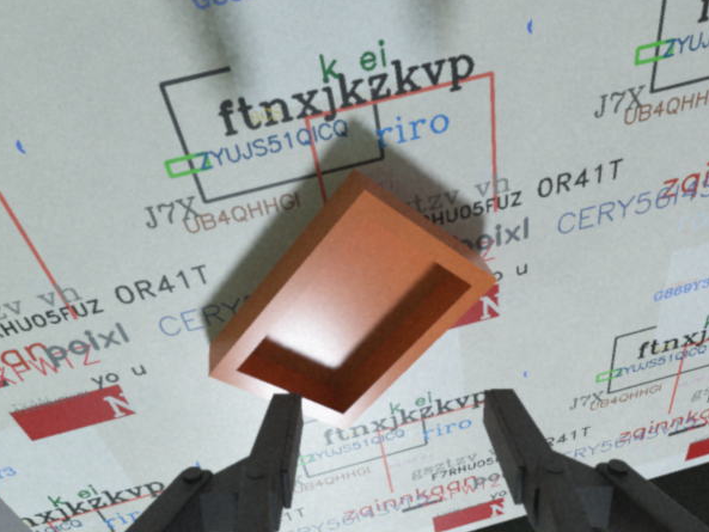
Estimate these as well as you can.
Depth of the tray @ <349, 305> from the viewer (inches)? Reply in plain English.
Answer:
Estimated at 9.4 inches.
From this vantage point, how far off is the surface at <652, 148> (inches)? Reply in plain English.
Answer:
That's 9.0 inches.
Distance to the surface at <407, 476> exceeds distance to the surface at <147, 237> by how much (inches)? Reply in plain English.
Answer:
Roughly 4.5 inches farther from the camera.
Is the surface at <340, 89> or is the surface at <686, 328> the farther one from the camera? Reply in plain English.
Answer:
Looks like the surface at <686, 328>.
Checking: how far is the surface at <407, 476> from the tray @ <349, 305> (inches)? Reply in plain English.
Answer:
Around 5.4 inches, point to point.
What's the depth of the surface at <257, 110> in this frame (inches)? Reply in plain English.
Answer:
Its depth is about 7.4 inches.
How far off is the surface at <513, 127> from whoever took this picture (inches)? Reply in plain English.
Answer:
Depth: 8.3 inches.
